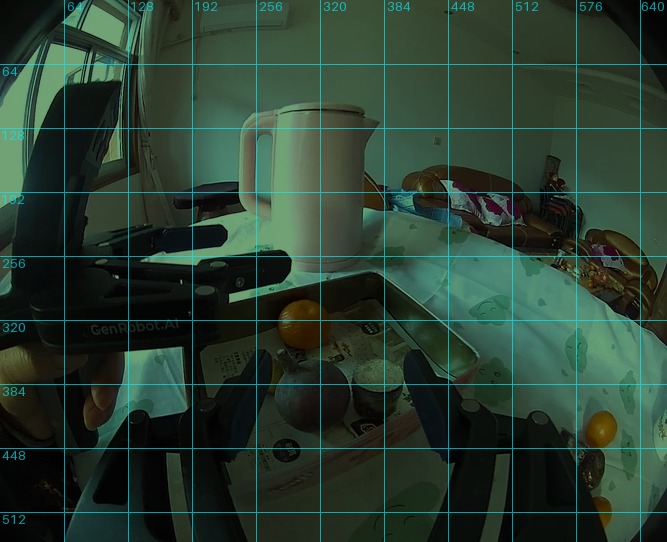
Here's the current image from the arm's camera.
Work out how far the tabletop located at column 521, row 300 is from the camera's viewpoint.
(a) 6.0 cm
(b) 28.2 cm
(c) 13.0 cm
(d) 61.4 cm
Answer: b
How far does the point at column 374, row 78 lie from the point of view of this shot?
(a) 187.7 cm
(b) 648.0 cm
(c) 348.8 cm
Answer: a
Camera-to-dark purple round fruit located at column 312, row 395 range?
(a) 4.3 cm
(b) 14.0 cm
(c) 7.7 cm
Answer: b
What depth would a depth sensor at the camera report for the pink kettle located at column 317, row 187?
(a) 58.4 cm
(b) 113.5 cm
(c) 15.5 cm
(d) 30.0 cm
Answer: d
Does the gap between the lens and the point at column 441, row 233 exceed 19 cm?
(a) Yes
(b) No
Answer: a
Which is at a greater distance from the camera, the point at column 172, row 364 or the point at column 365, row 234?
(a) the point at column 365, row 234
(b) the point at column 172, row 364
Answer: a
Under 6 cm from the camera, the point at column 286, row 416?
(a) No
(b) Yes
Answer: a
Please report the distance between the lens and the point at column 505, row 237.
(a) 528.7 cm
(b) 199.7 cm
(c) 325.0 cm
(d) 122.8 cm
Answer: b
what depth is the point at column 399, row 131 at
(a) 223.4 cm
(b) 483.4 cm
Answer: a
